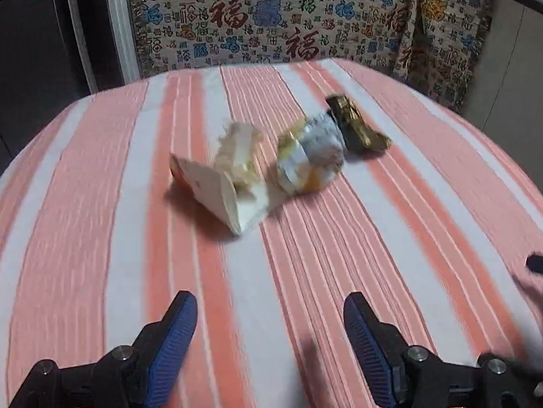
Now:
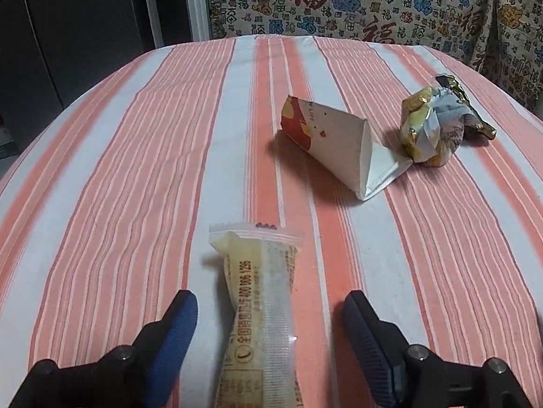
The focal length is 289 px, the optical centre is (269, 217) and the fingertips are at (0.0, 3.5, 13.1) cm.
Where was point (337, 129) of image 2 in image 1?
[205, 180]
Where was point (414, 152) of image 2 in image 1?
[283, 187]
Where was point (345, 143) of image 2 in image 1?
[213, 192]
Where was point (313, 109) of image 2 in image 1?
[187, 165]
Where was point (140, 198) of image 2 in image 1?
[68, 252]
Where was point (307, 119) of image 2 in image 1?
[185, 172]
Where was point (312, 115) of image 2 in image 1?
[187, 169]
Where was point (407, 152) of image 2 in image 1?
[282, 185]
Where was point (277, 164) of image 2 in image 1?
[170, 212]
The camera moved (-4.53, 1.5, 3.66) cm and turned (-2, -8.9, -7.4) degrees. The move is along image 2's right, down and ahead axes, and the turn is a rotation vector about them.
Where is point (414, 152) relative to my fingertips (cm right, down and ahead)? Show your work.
In image 1: (283, 187)
Lens distortion: too large to triangulate
Estimated depth ≈ 16.1 cm
Right of the camera ≈ 9.1 cm
Down from the camera ≈ -4.0 cm
Offset = (right, down, depth) − fingertips = (9.1, -4.0, 16.1) − (0.0, 3.5, 13.1) = (9.1, -7.5, 3.0) cm
Is that point where the fingertips would close? no
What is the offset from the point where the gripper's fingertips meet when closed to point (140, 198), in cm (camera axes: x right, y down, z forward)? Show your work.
In image 1: (68, 252)
Lens distortion: too large to triangulate
Estimated depth ≈ 16.4 cm
Right of the camera ≈ -7.9 cm
Down from the camera ≈ -1.2 cm
Offset = (right, down, depth) − fingertips = (-7.9, -1.2, 16.4) − (0.0, 3.5, 13.1) = (-7.9, -4.7, 3.3) cm
Is that point where the fingertips would close? no
